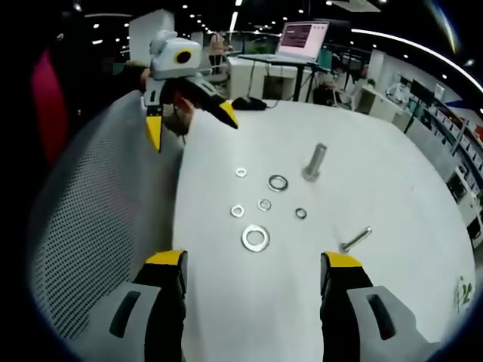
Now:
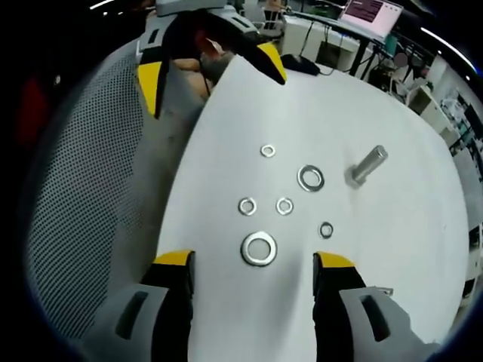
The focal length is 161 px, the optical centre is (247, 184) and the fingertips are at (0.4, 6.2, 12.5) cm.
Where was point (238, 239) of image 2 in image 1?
[237, 233]
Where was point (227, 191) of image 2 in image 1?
[217, 205]
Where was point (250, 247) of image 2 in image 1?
[248, 237]
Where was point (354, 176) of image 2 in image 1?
[309, 172]
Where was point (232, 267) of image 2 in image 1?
[234, 256]
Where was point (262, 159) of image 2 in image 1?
[238, 179]
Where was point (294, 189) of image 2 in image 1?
[267, 192]
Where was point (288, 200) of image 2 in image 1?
[266, 201]
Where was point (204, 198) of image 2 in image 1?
[202, 213]
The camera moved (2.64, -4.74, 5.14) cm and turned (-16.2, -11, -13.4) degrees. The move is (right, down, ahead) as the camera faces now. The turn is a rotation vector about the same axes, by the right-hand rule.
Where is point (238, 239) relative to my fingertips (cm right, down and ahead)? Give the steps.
In image 1: (237, 233)
Lens distortion: small
Corrected for the turn = (237, 233) rotated by (16.2, 11, 13.4) degrees = (262, 186)
Shift in y = 186 - 239 = -53 px
Pixels from centre = 186 - 184 = 2 px
Depth = (focal length × move down - pixels from centre × move ahead) / shift = (161 × (-4.74) - 2 × 5.14) / (-53) = (-763.14 - 10.28) / (-53) = -773.42 / (-53) = 14.6 cm
Right of the camera ≈ -0.8 cm
Down from the camera ≈ 5.2 cm
Offset = (right, down, depth) - fingertips = (-0.8, 5.2, 14.6) - (0.4, 6.2, 12.5) = (-1.2, -1.0, 2.1) cm
Would closing now pinch that exact spot? no
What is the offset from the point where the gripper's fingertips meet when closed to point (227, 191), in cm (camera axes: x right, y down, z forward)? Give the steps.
In image 1: (217, 205)
Lens distortion: small
Corrected for the turn = (217, 205) rotated by (16.2, 11, 13.4) degrees = (249, 156)
Shift in y = 156 - 191 = -35 px
Pixels from centre = 156 - 184 = -28 px
Depth = (focal length × move down - pixels from centre × move ahead) / shift = (161 × (-4.74) - (-28) × 5.14) / (-35) = (-763.14 - (-143.92)) / (-35) = -619.22 / (-35) = 17.7 cm
Right of the camera = (x - centre x) × depth / focal length = (227 - 247) × 17.7 / 161 = -2.2 cm
Down from the camera = (y - centre y) × depth / focal length = (191 - 184) × 17.7 / 161 = 0.8 cm
Offset = (right, down, depth) - fingertips = (-2.2, 0.8, 17.7) - (0.4, 6.2, 12.5) = (-2.6, -5.4, 5.2) cm
Would closing now pinch that exact spot? no
